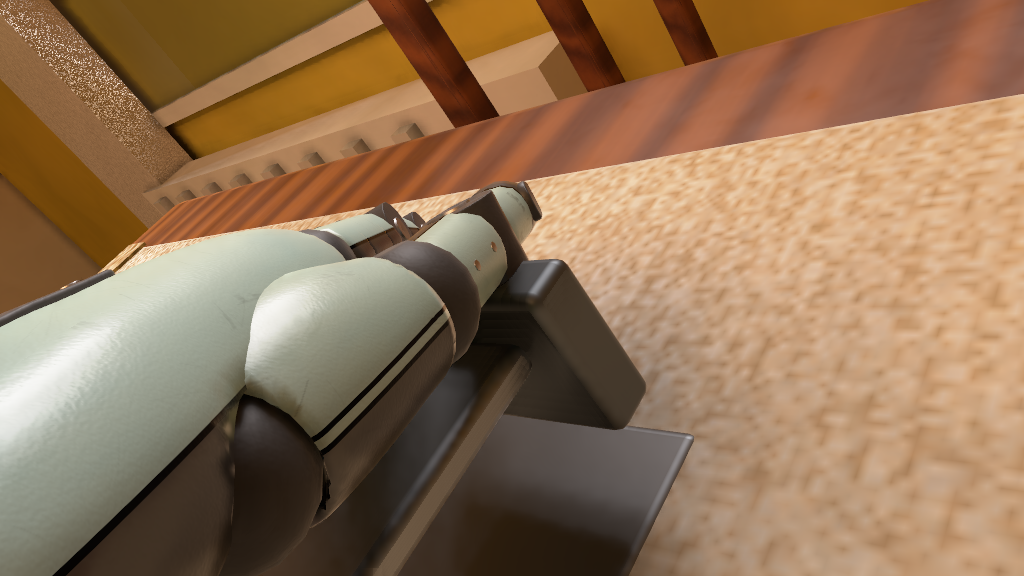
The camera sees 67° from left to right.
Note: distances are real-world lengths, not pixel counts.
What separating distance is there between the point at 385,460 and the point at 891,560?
3.67 inches

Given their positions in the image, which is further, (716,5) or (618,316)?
(716,5)

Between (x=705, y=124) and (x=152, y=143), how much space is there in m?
2.362

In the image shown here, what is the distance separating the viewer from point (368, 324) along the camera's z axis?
10.3 cm

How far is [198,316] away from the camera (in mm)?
89

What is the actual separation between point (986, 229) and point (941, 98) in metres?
0.088

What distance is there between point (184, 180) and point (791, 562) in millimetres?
2292

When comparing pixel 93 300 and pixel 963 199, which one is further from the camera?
pixel 963 199

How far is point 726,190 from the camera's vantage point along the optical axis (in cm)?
25.2

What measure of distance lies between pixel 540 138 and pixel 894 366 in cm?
27.2

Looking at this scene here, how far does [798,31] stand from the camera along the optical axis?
111.2 centimetres

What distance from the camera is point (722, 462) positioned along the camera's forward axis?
171 millimetres

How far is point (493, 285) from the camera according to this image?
0.143 m

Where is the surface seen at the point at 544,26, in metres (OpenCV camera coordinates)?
(0.056, -0.455, 1.348)

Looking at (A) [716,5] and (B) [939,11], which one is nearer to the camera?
(B) [939,11]

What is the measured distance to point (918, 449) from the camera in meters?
0.148

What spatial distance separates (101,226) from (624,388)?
387.6 centimetres

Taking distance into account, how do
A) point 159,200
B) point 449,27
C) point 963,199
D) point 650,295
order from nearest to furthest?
point 963,199
point 650,295
point 449,27
point 159,200

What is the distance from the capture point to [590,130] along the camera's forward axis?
383mm

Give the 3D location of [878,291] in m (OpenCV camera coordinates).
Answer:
(0.087, 0.001, 0.184)

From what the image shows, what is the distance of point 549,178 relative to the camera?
0.334 meters

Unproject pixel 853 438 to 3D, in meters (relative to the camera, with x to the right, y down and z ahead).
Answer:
(0.069, 0.031, 0.158)

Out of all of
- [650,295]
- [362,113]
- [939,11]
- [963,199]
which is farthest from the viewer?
[362,113]
